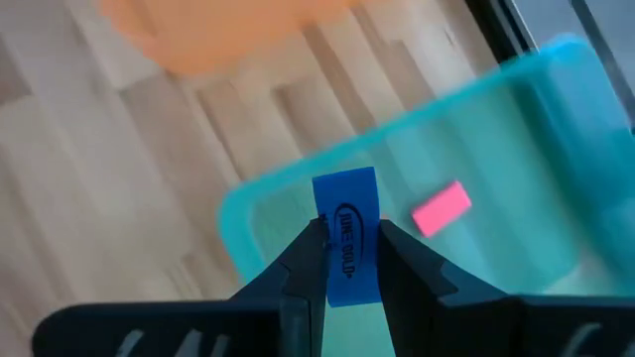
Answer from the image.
**Question:** How far is the blue eraser at (x=346, y=214) from where the picture was taken, in inches? No need to be exact. Reply in plain English.
**Answer:** Close to 4 inches.

**Question:** what is distance of the pink eraser at (x=443, y=207) to the camera
Answer in inches. No need to be exact. Reply in plain English.
**Answer:** Looks like 10 inches.

**Question:** As seen in the photo, which lies farther from the camera: the spot at pixel (x=344, y=272) or the spot at pixel (x=355, y=103)? Reply in plain English.
**Answer:** The spot at pixel (x=355, y=103) sits farther back.

**Question:** Need to know the nearer one: the spot at pixel (x=332, y=39) or the spot at pixel (x=102, y=153). Reply in plain English.
**Answer:** Should be the spot at pixel (x=102, y=153).

**Question:** What depth would a depth sensor at the camera report for the spot at pixel (x=134, y=108), in inches? No need to be exact. Reply in plain English.
**Answer:** The depth is 8 inches.

**Question:** What's the camera's distance to the spot at pixel (x=73, y=64), in inches? No need to be exact. Reply in plain English.
**Answer:** Roughly 8 inches.

**Question:** how far between the spot at pixel (x=332, y=39) and the pink eraser at (x=443, y=207)
Answer in inches. No need to be exact. Reply in plain English.
**Answer:** It comes to 6 inches.

